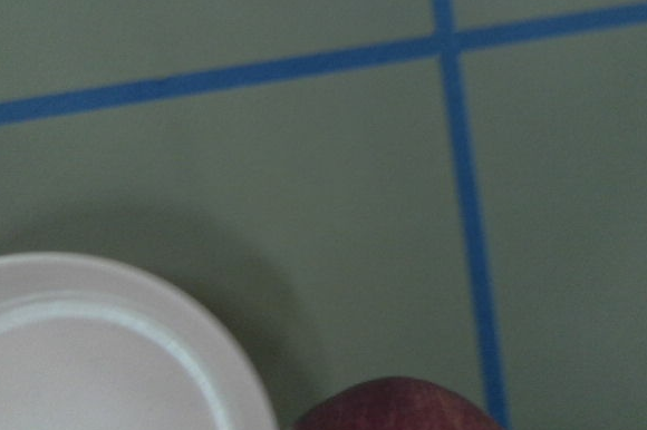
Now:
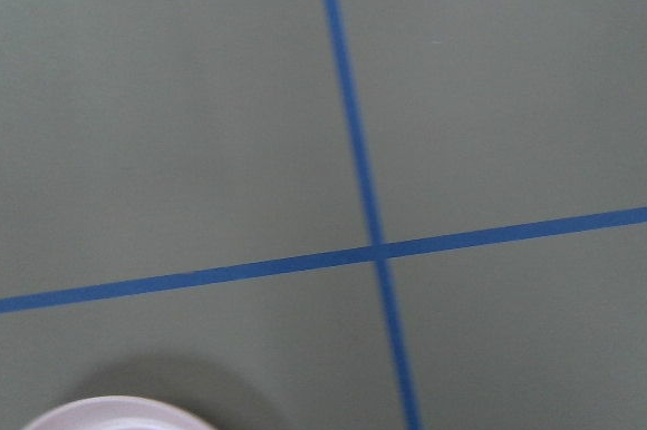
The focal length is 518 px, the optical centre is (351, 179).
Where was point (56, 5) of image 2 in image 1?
out of view
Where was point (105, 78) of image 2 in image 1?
out of view
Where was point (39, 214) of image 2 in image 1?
out of view
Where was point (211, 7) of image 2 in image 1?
out of view
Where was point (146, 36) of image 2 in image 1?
out of view
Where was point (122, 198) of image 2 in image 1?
out of view
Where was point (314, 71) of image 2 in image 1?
out of view
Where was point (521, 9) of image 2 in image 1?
out of view
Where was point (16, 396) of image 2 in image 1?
out of view
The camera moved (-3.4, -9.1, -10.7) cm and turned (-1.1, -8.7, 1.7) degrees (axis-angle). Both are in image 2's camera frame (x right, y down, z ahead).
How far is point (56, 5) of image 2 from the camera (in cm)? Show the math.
In image 1: out of view, so can't triangulate
Depth by eye ≈ 39.3 cm
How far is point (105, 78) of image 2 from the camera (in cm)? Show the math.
In image 1: out of view, so can't triangulate
Depth by eye ≈ 38.7 cm
